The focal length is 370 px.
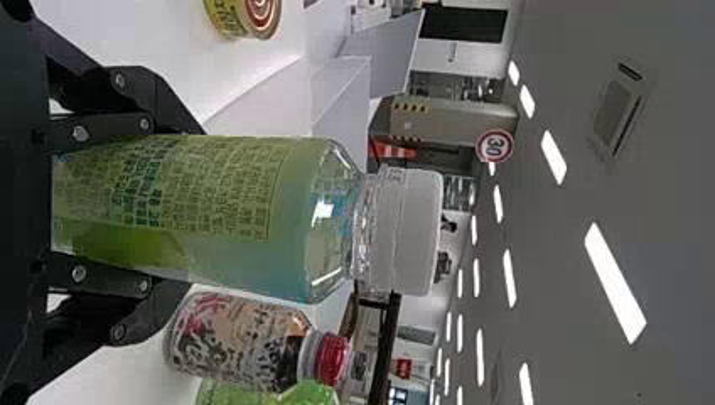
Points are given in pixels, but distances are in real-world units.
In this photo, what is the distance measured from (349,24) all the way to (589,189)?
377.2 cm

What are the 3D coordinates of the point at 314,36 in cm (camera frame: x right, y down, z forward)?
(-10.1, -38.4, 84.6)

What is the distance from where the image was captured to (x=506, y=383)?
5.437 metres

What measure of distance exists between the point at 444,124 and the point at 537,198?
280.3 centimetres

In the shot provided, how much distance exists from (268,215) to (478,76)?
33.320 ft

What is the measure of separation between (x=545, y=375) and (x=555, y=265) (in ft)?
4.174

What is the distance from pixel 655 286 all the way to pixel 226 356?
331.9 cm

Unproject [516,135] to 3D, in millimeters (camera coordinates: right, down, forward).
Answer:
(3111, -1281, 7123)

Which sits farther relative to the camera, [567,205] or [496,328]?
[496,328]

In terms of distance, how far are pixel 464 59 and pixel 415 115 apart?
278.4 cm

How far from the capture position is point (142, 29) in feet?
0.712

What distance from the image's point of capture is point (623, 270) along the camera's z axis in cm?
304.8

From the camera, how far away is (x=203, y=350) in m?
0.274

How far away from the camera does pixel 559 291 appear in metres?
4.192

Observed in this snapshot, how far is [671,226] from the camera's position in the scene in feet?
8.453

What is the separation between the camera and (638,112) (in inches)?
125.69

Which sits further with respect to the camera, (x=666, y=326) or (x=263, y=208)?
(x=666, y=326)

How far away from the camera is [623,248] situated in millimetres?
3099

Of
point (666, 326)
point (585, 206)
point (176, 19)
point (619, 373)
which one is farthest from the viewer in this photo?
point (585, 206)

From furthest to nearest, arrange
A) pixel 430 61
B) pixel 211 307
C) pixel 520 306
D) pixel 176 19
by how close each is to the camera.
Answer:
1. pixel 430 61
2. pixel 520 306
3. pixel 211 307
4. pixel 176 19

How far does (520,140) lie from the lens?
270.74 inches

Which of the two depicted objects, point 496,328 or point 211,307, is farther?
point 496,328

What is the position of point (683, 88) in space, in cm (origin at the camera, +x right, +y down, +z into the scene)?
(242.6, -83.9, 269.3)
